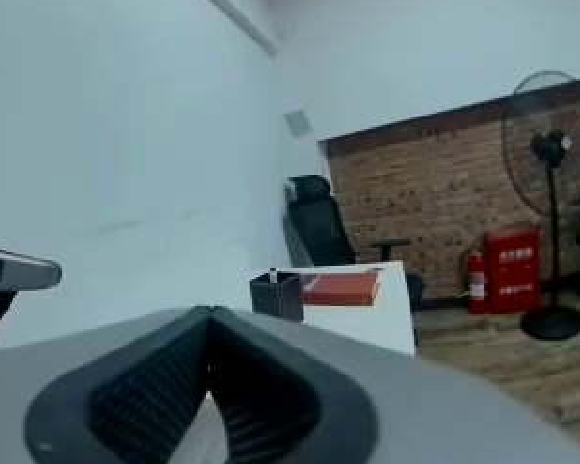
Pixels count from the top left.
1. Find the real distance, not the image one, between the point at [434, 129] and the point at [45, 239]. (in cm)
Approx. 231.5 cm
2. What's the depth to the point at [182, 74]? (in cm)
Approx. 90.0 cm
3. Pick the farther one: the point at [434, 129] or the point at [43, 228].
The point at [434, 129]
